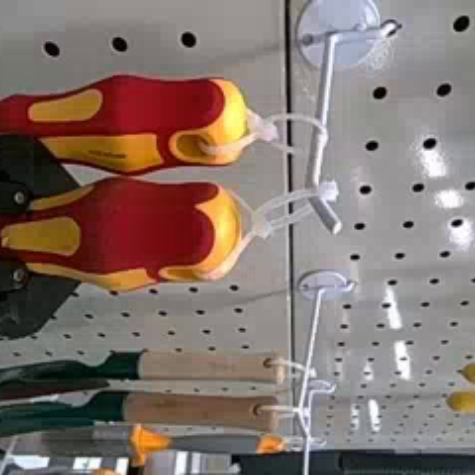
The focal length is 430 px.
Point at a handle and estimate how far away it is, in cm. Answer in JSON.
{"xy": [171, 410], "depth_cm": 24.7}
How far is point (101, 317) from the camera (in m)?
0.332
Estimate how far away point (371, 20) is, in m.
0.168
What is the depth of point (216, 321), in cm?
33.5
